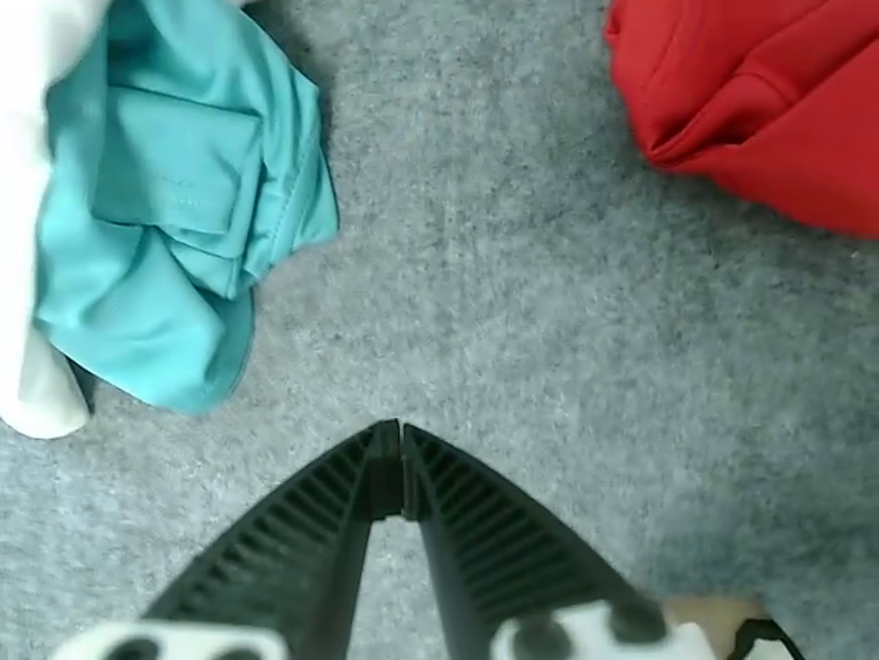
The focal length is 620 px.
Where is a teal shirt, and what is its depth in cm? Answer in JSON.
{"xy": [190, 178], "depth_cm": 21.9}
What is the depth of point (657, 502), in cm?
24.2
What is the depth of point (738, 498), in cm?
23.9
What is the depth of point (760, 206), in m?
0.225
